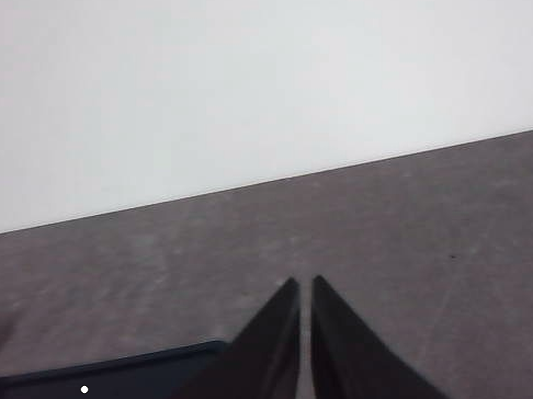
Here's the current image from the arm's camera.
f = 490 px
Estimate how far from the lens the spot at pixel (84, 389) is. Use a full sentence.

The spot at pixel (84, 389) has a depth from the camera of 43.9 cm.

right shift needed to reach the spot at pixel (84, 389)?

No

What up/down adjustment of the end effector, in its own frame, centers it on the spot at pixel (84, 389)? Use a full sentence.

Aligning the fingers with the spot at pixel (84, 389), as seen in the wrist camera, takes a vertical move of 26.4 cm down.

